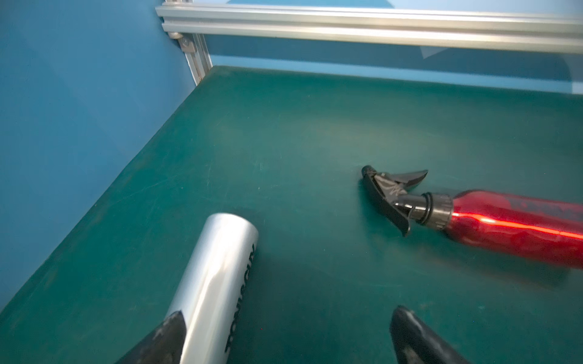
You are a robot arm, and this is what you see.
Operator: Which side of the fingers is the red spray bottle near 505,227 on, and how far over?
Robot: 0.169 meters to the right.
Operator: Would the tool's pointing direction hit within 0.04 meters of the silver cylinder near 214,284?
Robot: No.
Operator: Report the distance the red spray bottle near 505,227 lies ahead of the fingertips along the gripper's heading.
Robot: 0.068 meters.
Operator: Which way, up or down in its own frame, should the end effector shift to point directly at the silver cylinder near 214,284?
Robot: Down.
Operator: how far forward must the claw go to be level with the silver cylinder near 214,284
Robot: 0.039 meters.
